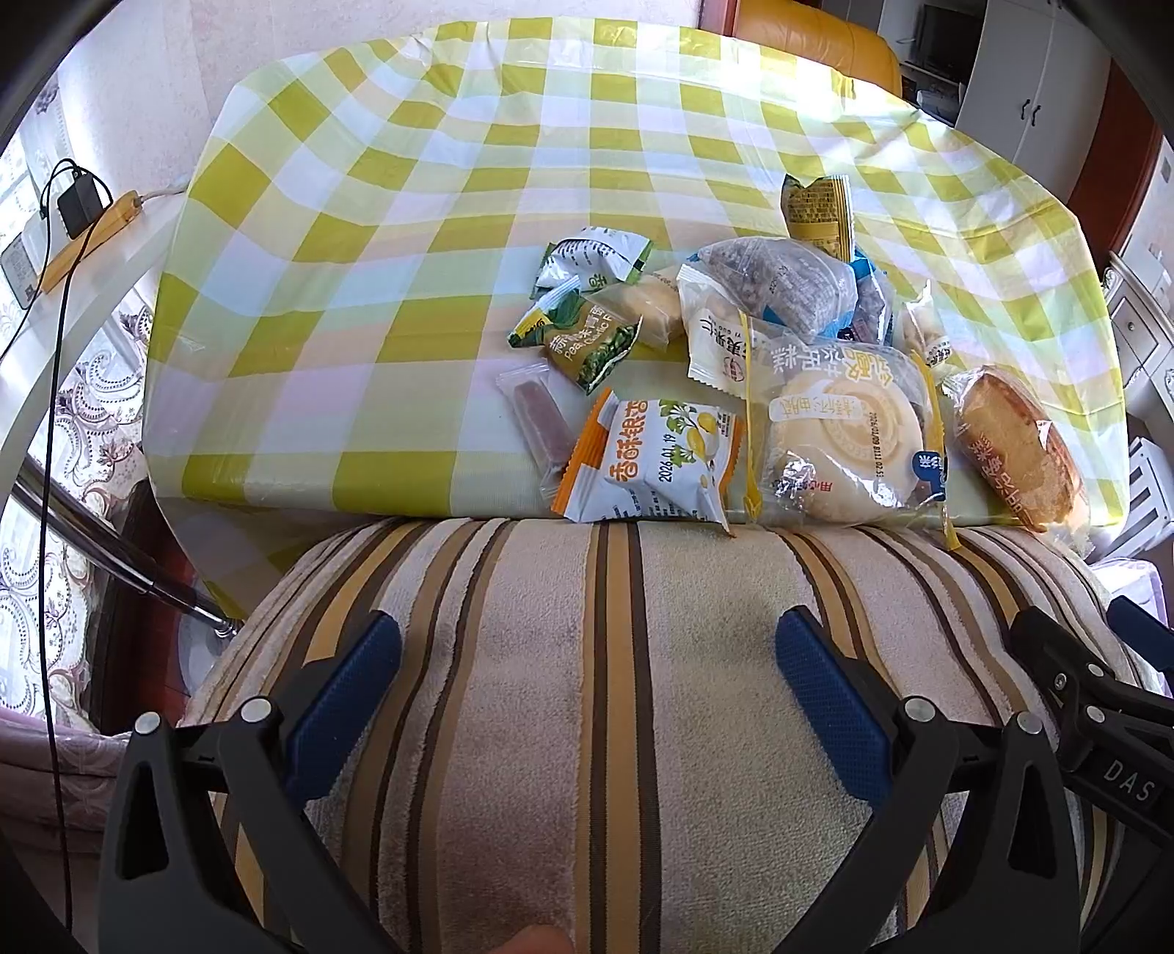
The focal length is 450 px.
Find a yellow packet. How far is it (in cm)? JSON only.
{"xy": [819, 210], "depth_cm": 17.9}
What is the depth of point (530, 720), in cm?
9.2
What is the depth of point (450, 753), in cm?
8.4
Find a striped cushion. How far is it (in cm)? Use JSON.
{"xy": [588, 698], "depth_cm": 9.6}
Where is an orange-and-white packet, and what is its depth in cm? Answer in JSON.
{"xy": [654, 463], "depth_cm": 15.3}
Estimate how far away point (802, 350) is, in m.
0.165
